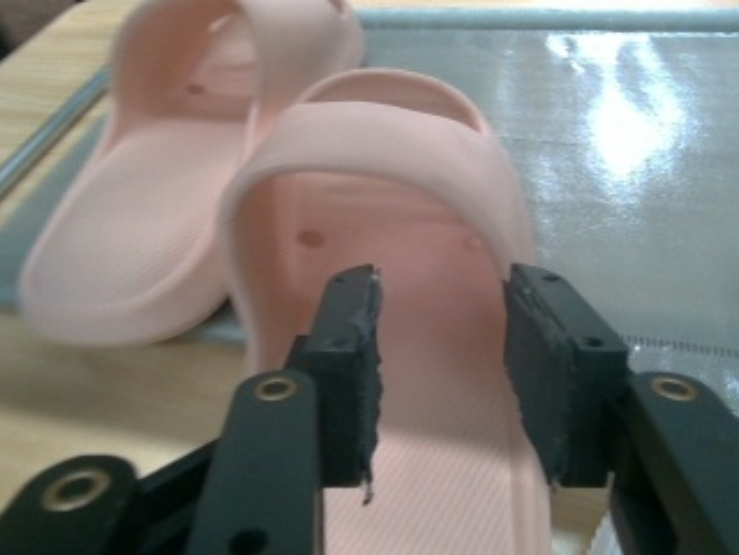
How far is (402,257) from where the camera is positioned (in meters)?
0.176

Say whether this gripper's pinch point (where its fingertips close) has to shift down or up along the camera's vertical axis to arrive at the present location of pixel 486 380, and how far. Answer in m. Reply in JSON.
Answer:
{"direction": "down", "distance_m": 0.022}

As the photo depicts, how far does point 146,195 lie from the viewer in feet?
0.718

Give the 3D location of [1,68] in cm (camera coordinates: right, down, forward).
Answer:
(-27.4, -15.6, 38.8)

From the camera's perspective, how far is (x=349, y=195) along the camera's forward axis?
0.180m

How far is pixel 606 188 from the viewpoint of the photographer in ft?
0.737

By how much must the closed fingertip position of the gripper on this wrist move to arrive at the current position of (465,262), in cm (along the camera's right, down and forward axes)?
(1.8, -1.1, 6.0)

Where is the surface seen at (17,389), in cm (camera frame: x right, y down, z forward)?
(-14.4, 4.6, 21.4)

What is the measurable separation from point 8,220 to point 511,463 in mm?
286

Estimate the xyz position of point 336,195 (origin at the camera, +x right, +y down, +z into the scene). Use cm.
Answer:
(-1.2, -2.9, 18.0)

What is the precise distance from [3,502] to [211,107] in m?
0.195

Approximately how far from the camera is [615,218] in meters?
0.214

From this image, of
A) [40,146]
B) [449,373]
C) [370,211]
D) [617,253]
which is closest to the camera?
[449,373]

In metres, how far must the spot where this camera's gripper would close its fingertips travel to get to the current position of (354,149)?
0.038

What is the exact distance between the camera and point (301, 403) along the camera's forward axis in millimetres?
68

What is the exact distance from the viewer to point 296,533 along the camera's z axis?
48 millimetres

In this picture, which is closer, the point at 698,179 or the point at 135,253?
the point at 135,253

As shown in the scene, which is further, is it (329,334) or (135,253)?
(135,253)

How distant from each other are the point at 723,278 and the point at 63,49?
45.4cm

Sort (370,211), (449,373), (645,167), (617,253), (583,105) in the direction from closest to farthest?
(449,373) < (370,211) < (617,253) < (645,167) < (583,105)

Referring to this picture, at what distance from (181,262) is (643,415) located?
16.7 cm

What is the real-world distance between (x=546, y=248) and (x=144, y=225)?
0.543 feet

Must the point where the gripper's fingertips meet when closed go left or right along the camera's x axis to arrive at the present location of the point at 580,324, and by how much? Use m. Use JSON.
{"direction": "right", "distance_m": 0.018}

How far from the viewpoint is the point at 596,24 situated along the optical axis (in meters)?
0.303

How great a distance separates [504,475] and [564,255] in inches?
4.62

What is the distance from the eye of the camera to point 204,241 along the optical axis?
0.198m

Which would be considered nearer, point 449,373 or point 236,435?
point 236,435
